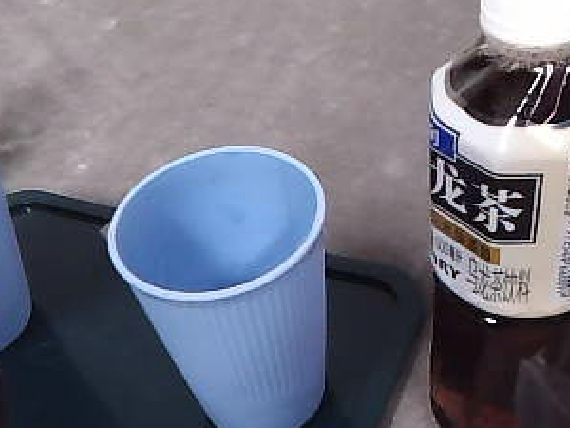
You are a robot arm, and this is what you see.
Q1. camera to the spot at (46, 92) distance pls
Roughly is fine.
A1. It's about 595 mm away.

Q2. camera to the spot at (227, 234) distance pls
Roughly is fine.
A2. It's about 371 mm away.

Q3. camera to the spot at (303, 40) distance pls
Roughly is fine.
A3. It's about 598 mm away.

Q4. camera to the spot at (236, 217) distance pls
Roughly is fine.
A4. It's about 366 mm away.

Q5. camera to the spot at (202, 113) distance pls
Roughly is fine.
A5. It's about 551 mm away.

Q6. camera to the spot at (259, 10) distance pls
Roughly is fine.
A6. It's about 637 mm away.

